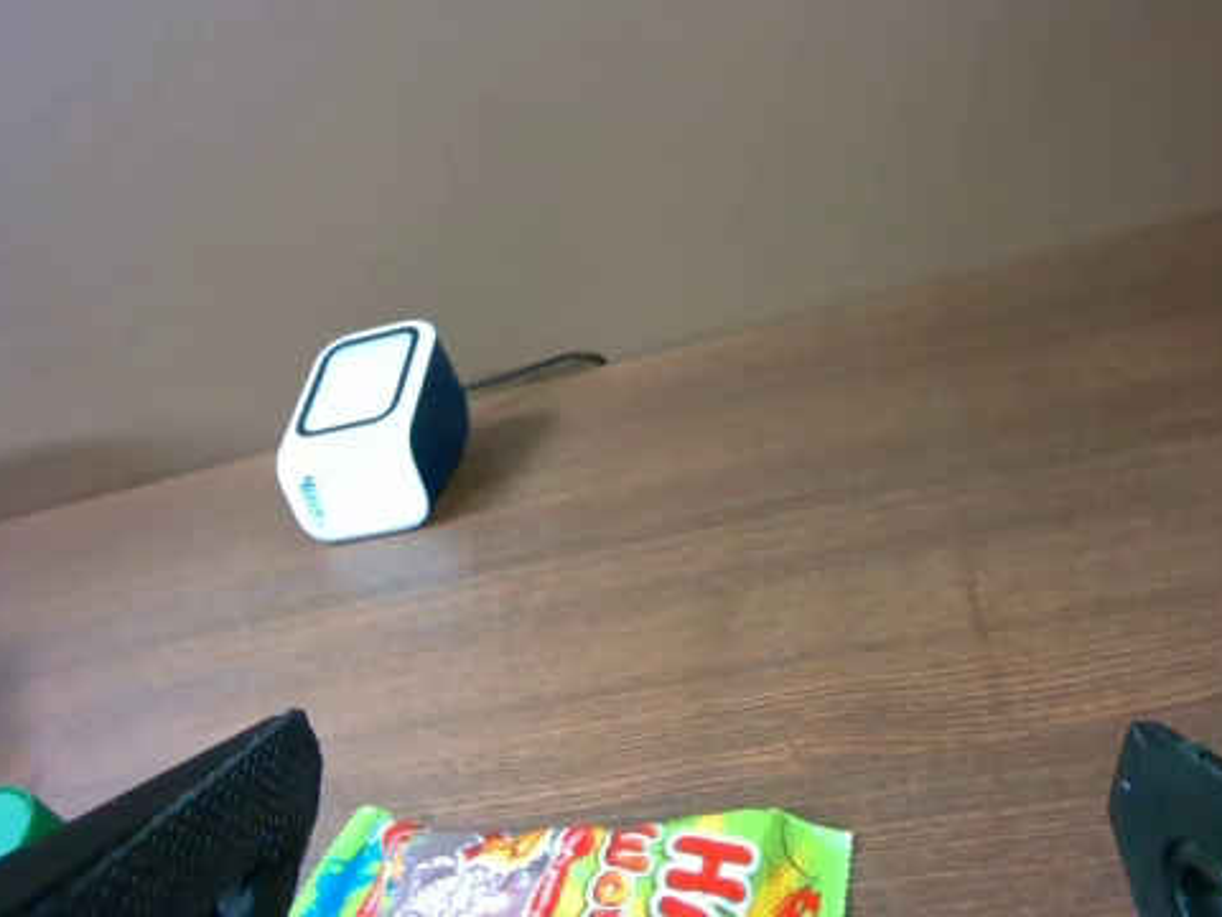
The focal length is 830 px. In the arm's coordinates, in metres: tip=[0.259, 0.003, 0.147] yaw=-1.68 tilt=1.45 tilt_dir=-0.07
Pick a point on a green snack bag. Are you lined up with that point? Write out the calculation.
Green snack bag: at (742, 864)
Where the gripper would land if lowered vertically: below the image
Gap right in the image: about -0.029 m
Gap up in the image: about 0.076 m
Image right, in the arm's axes = (cos(yaw), sin(yaw)) = (cos(-1.68), sin(-1.68)) = (-0.109, -0.994)
Image up, in the arm's axes = (-sin(yaw), cos(yaw)) = (0.994, -0.109)
Move = gap right * image right + gap up * image up = -0.029 * (-0.109, -0.994) + 0.076 * (0.994, -0.109) = (0.079, 0.021) m
Goal = tip + move = (0.259, 0.003) + (0.079, 0.021) = (0.338, 0.024) m
Distance to move = sqrt(0.079^2 + 0.021^2) = 0.082 m
Lined up (within 0.02 m)? 0.082 >= 0.02, so no
